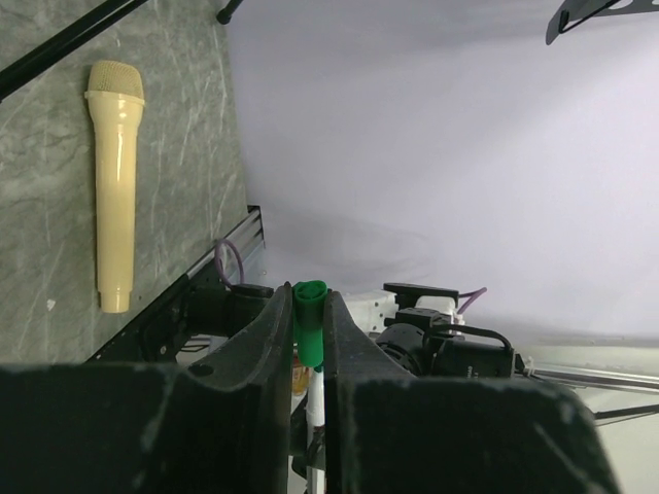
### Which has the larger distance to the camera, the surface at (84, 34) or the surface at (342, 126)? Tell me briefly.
The surface at (342, 126).

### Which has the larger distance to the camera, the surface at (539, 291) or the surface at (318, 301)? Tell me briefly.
The surface at (539, 291).

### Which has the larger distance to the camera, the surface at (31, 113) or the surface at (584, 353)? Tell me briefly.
The surface at (584, 353).

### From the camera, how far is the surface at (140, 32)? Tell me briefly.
Somewhere near 0.435 m.

